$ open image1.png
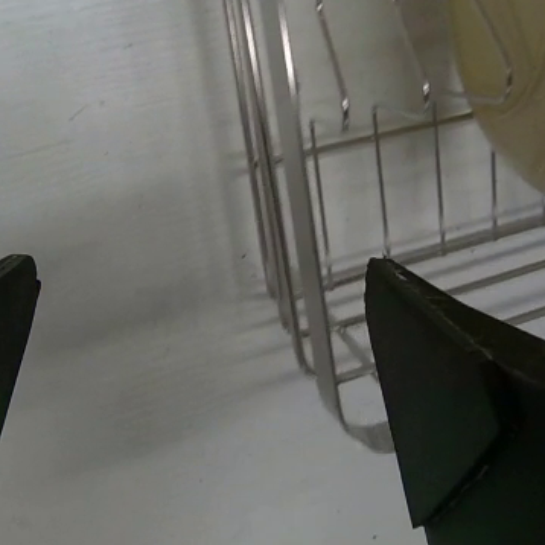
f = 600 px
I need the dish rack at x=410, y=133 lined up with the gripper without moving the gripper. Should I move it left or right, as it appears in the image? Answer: left
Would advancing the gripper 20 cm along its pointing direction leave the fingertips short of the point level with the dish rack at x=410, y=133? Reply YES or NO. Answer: NO
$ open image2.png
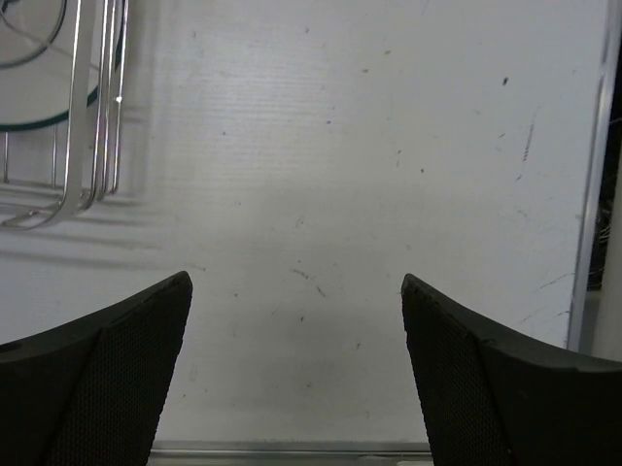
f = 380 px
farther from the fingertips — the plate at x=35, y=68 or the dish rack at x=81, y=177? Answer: plate
